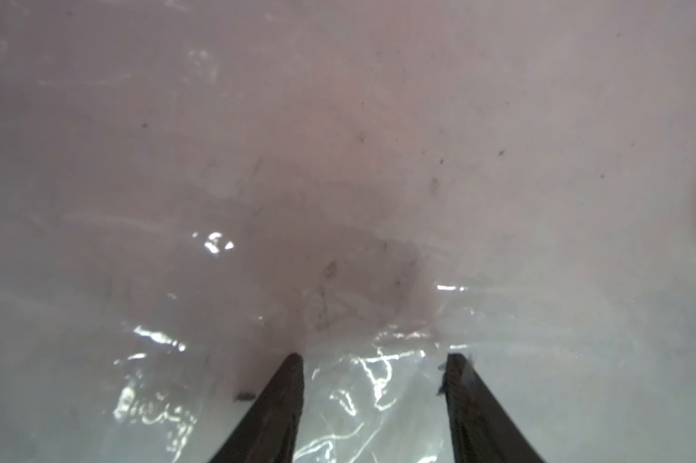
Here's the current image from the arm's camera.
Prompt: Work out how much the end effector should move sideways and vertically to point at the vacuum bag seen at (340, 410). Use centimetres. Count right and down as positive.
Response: (-1.0, 1.5)

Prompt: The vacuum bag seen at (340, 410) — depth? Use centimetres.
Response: 10.1

